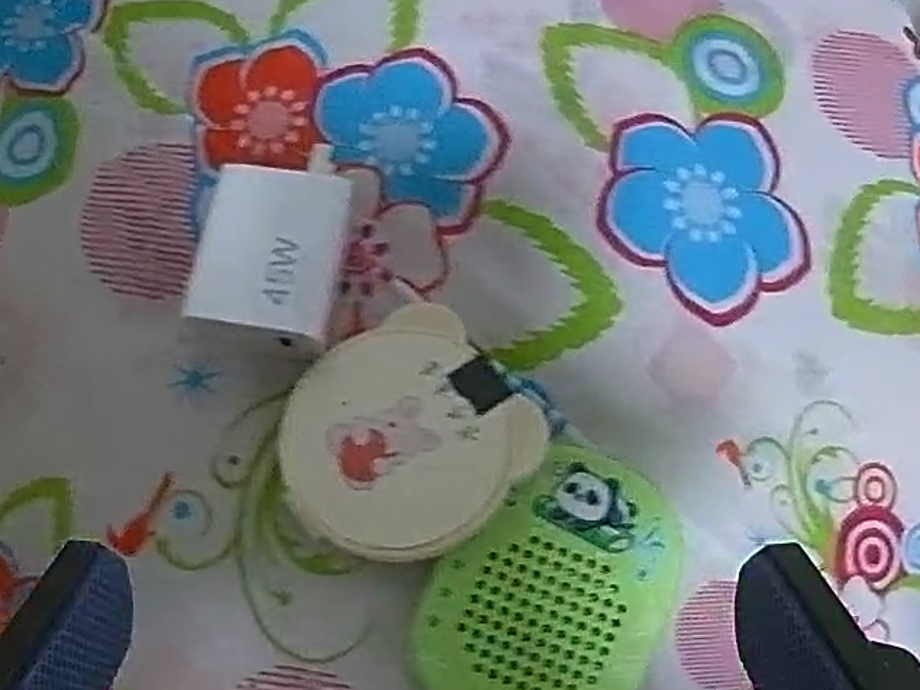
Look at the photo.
**Question:** To shove the charger toward the middle of the image, which side of it do you press on, right or left? Return JSON.
**Answer:** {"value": "left"}

**Question:** Suppose the image is mirrored so that its left and right trade places. Is the charger then on the right or left side? Return JSON.
**Answer:** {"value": "right"}

